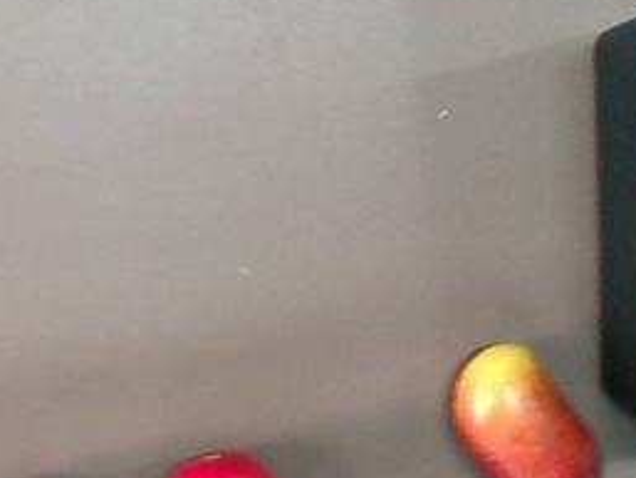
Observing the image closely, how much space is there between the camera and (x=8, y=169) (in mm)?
543

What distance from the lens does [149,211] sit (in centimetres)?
55.9

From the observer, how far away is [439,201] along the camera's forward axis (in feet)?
1.928

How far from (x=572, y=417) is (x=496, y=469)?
0.052 meters

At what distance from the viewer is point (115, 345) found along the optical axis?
56.5 centimetres

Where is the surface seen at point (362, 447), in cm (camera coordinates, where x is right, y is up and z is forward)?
(2.7, -12.9, 59.7)

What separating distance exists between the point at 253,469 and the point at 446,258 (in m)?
0.170

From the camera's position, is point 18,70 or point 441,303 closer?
point 18,70

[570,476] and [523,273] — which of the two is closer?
[570,476]

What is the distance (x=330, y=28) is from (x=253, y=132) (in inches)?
2.83

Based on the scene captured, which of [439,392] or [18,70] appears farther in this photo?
[439,392]

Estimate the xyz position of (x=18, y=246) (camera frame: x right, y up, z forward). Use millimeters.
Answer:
(-176, -4, 548)

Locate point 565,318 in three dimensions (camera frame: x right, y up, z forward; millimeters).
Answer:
(148, -50, 610)

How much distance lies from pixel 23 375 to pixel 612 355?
35.3cm

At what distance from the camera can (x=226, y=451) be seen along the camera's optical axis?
575 millimetres

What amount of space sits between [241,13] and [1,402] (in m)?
0.269

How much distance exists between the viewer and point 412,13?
57.1 centimetres

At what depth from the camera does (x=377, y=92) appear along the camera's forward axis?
1.881 ft

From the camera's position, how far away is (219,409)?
0.580 metres

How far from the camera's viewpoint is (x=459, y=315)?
0.598m

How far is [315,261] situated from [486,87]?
13.9 centimetres
